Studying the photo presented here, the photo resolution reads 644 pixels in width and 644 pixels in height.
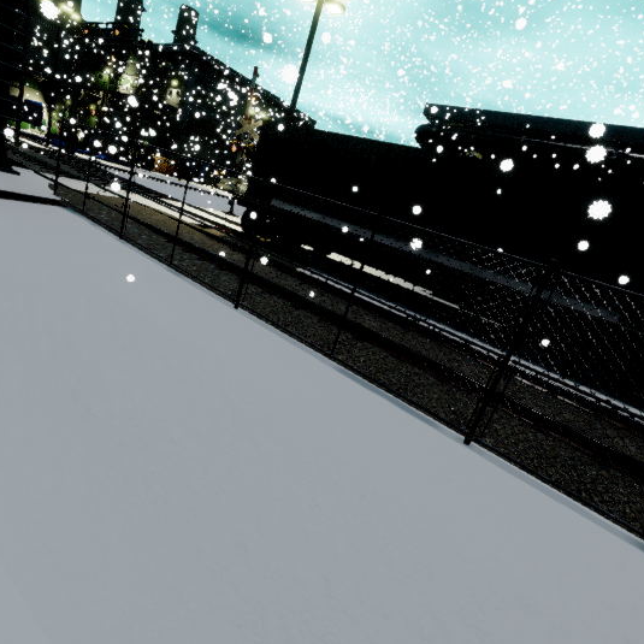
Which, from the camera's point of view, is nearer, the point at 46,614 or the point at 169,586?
the point at 46,614

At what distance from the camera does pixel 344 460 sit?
3507 mm

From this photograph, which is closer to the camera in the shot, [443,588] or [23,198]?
[443,588]

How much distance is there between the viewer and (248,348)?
5197mm

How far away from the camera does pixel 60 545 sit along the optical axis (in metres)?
2.36

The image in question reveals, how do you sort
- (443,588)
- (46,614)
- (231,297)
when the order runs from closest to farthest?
(46,614) < (443,588) < (231,297)

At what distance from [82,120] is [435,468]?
183 feet

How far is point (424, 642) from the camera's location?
92.6 inches

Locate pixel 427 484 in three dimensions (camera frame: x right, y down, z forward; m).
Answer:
(0.96, 1.48, 3.58)

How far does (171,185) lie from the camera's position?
1301 inches

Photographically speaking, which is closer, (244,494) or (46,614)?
(46,614)

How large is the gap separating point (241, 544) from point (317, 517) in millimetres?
575

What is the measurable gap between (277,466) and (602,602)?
8.41 ft

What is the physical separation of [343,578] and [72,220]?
32.3 ft

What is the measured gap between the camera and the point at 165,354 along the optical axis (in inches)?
171

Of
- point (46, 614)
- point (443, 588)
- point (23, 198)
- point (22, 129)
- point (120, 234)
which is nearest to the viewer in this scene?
point (46, 614)

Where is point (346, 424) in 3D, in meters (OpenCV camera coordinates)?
(0.25, 1.08, 4.14)

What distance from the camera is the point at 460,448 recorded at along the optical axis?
4.43 m

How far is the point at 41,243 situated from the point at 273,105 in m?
56.4

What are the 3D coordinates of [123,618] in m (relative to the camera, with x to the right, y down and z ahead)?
(-1.09, 1.62, 2.12)

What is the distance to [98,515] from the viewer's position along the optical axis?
2632 mm

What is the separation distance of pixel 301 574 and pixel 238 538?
19.3 inches

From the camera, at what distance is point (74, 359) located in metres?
4.10
